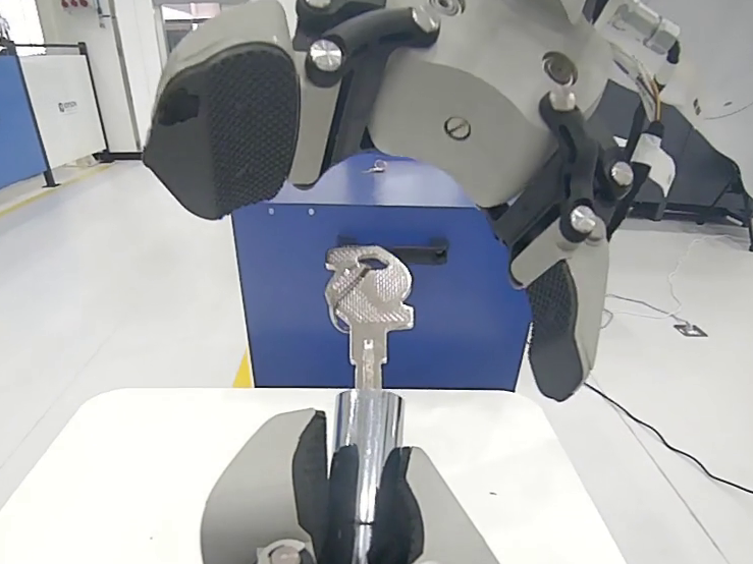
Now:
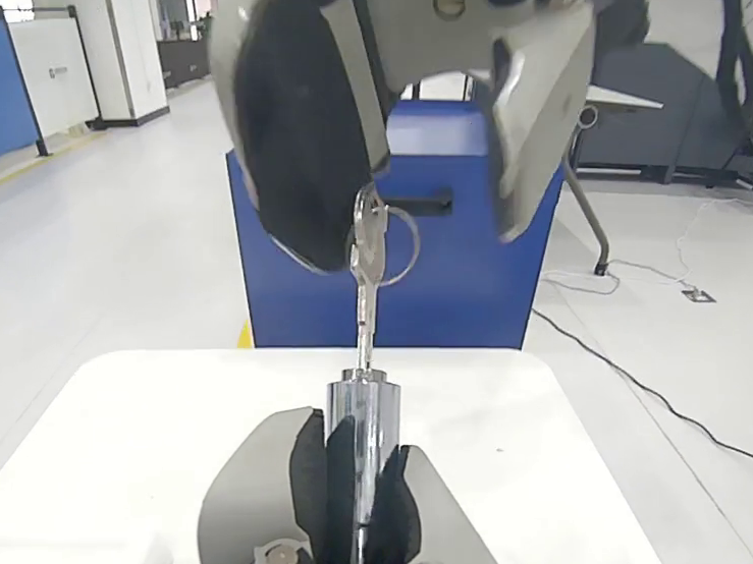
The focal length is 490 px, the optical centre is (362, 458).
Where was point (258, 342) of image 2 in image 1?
[257, 381]
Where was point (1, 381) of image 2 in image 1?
[2, 408]
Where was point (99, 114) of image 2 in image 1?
[106, 147]
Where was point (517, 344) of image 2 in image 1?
[510, 386]
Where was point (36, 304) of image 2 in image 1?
[39, 332]
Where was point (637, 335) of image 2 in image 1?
[630, 368]
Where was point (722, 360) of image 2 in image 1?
[715, 394]
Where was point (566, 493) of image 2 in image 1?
[557, 537]
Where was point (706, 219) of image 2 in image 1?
[697, 254]
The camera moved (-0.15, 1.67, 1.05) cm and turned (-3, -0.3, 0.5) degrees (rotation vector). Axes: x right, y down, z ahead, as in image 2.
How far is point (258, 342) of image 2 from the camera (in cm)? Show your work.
Same point in image 1: (257, 381)
Lens distortion: small
Corrected for the turn = (257, 381) rotated by (3, 0.3, -0.5) degrees = (258, 355)
Shift in y = 355 - 342 = 13 px
Pixels from centre = 355 - 458 = -103 px
Depth = (focal length · move down - pixels from centre · move ahead) / shift = (490 · 1.67 - (-103) · 1.05) / 13 = (818.3 - (-108.15)) / 13 = 926.45 / 13 = 71.3 cm
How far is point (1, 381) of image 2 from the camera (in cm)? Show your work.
Same point in image 1: (2, 408)
Lens distortion: too large to triangulate
Depth by eye ≈ 163.5 cm
